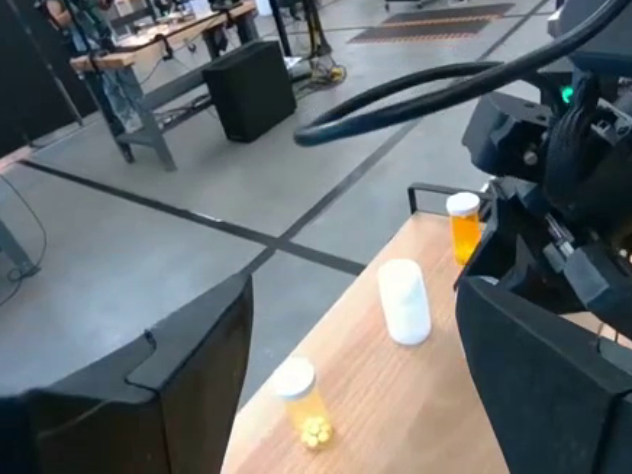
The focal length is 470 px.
Taking horizontal pixel position as a number rising toward the right, does the yellow medicine bottle at (294, 377) score higher than the white bottle at (403, 299)?
A) no
B) yes

A

If you extend the line from the yellow medicine bottle at (294, 377) through the white bottle at (403, 299) beyond the white bottle at (403, 299), does it keep heading right or left horizontally?
A) right
B) left

A

